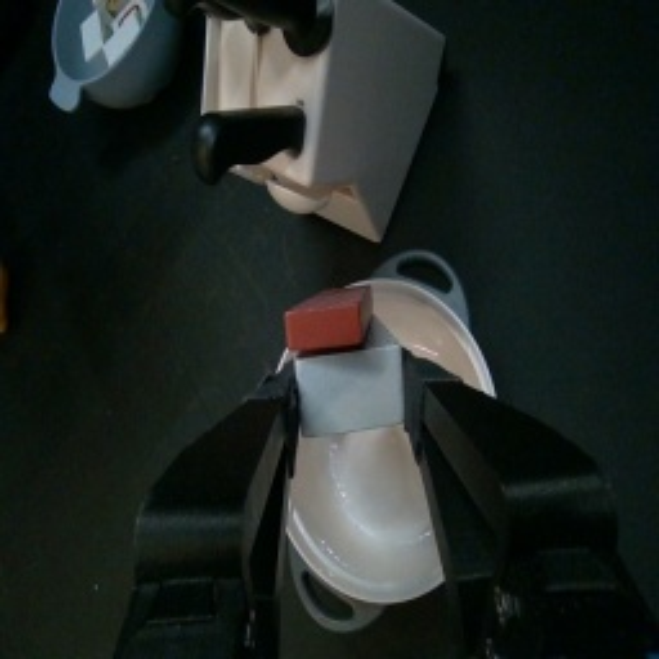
Question: Estimate how far from the lens point (119, 482) is.
Answer: 28.2 cm

Question: What's the depth to point (34, 171)?
Answer: 38.1 cm

Question: Which is closer: point (642, 503), point (266, 287)?
Answer: Point (642, 503)

